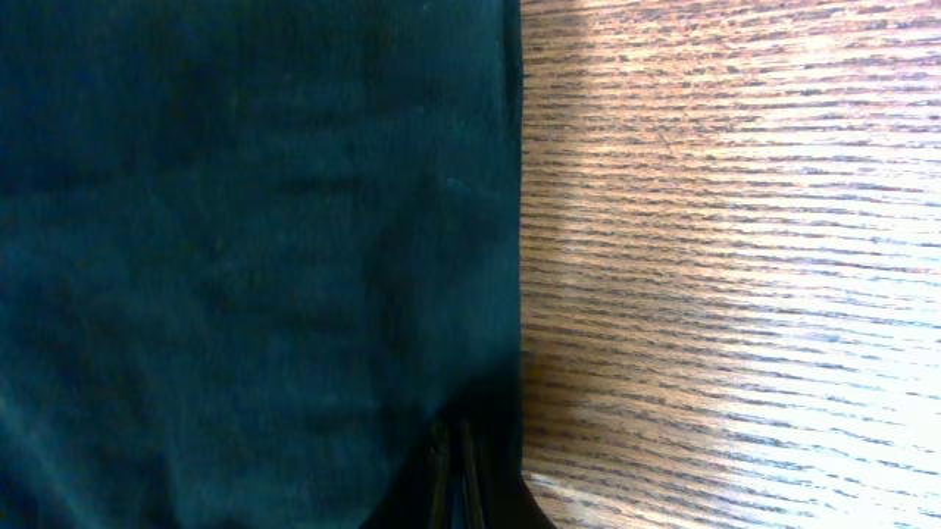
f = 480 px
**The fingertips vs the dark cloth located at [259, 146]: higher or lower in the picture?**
The fingertips are lower in the picture.

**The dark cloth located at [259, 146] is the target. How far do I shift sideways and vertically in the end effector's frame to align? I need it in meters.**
Shift 0.045 m left and 0.051 m up.

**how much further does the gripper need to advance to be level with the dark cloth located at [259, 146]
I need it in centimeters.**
3.3 cm.

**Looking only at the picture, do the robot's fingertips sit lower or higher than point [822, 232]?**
In the picture, the robot's fingertips appear lower than point [822, 232].

